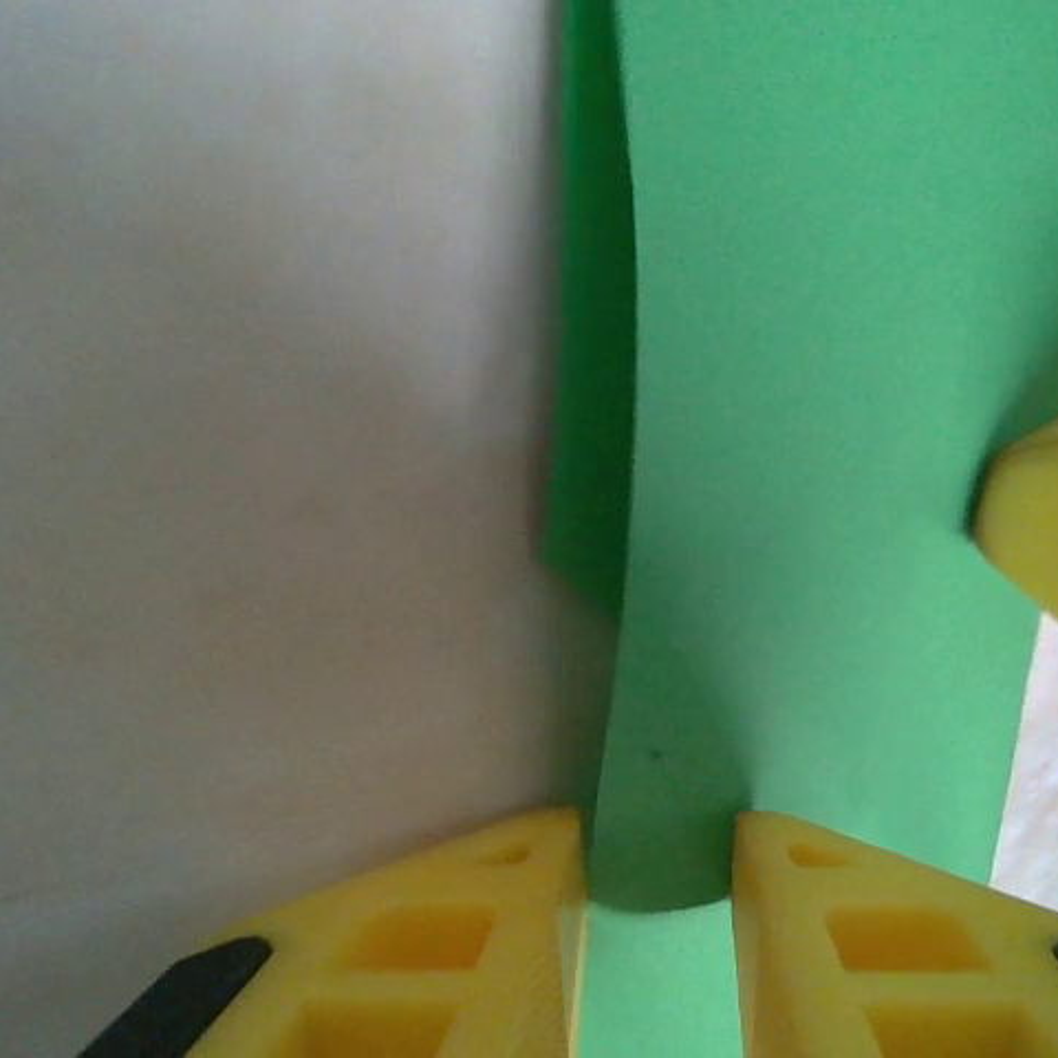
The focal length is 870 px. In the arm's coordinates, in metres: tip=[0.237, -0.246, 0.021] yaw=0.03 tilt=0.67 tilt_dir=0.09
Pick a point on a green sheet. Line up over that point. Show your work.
Green sheet: at (900, 199)
Going straight down, the gripper lands at: (637, 831)
Error right in the image ≈ 0.036 m
Error up in the image ≈ 0.065 m
Image right, in the arm's axes = (cos(yaw), sin(yaw)) = (cos(0.03), sin(0.03)) = (1.000, 0.030)
Image up, in the arm's axes = (-sin(yaw), cos(yaw)) = (-0.030, 1.000)
Move = error right × image right + error up × image up = 0.036 × (1.000, 0.030) + 0.065 × (-0.030, 1.000) = (0.034, 0.066) m
Goal = tip + move = (0.237, -0.246) + (0.034, 0.066) = (0.271, -0.180) m
Length of the move = √(0.034² + 0.066²) = 0.074 m
Lined up already (within 0.02 m)? 0.074 ≥ 0.02, so no
